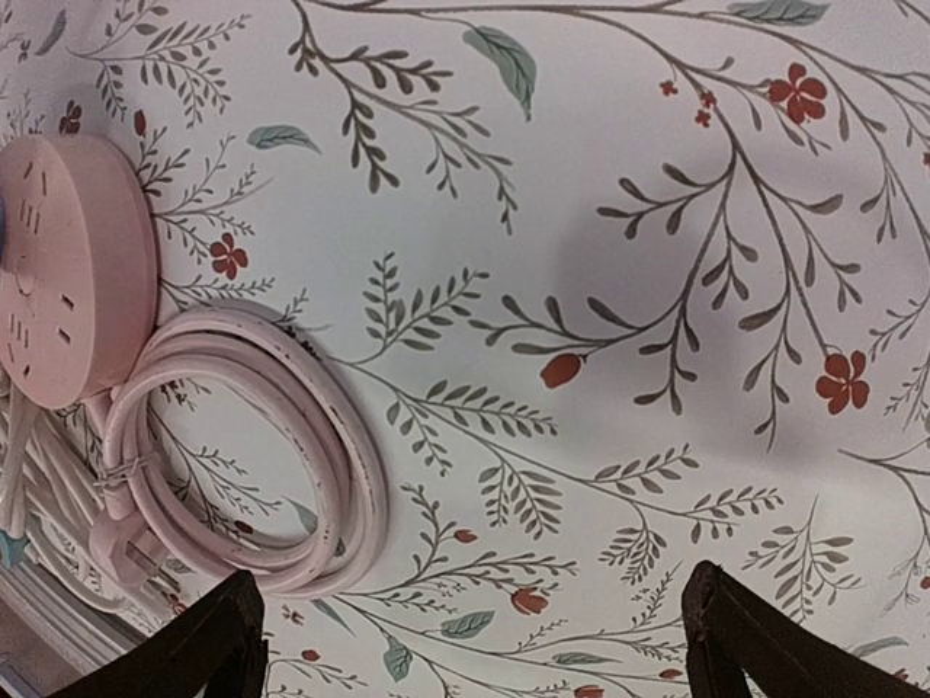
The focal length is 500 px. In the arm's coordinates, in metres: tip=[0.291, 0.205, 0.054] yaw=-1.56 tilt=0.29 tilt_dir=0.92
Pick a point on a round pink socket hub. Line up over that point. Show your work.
Round pink socket hub: at (79, 265)
Going straight down, the gripper lands at: (508, 491)
Error right in the picture ≈ -0.122 m
Error up in the picture ≈ 0.071 m
Picture right, in the arm's axes = (cos(yaw), sin(yaw)) = (cos(-1.56), sin(-1.56)) = (0.011, -1.000)
Picture up, in the arm's axes = (-sin(yaw), cos(yaw)) = (1.000, 0.011)
Move = error right × picture right + error up × picture up = -0.122 × (0.011, -1.000) + 0.071 × (1.000, 0.011) = (0.070, 0.123) m
New position = tip + move = (0.291, 0.205) + (0.070, 0.123) = (0.361, 0.328) m
Length of the move = √(0.070² + 0.123²) = 0.142 m
Lined up to begin with (within 0.02 m)? 0.142 ≥ 0.02, so no
